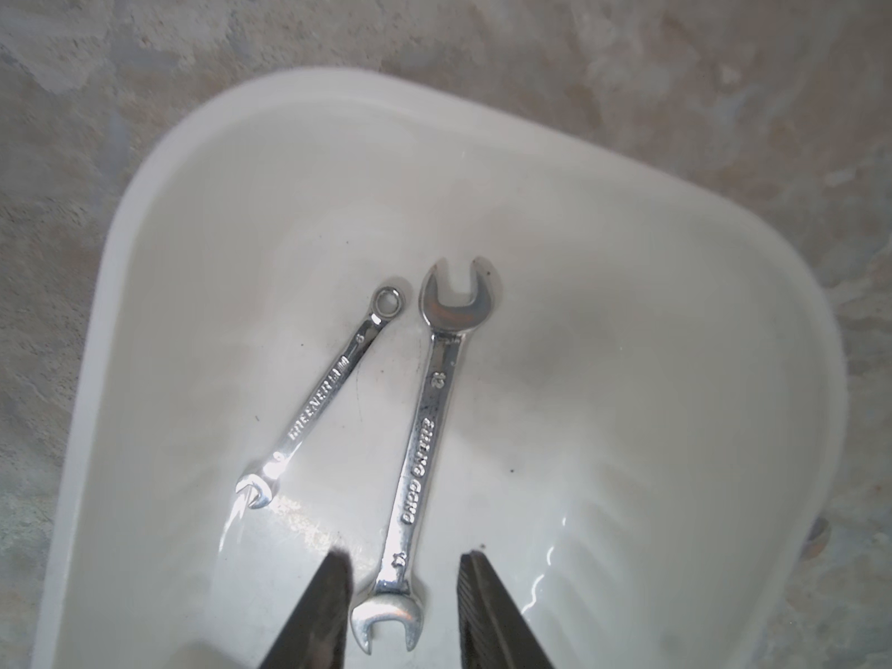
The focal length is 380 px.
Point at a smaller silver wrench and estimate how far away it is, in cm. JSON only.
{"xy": [261, 477], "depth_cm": 14.9}
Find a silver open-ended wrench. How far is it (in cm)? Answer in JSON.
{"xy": [391, 602], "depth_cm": 15.7}
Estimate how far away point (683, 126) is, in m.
0.14
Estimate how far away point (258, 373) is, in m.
0.14
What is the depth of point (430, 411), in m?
0.15
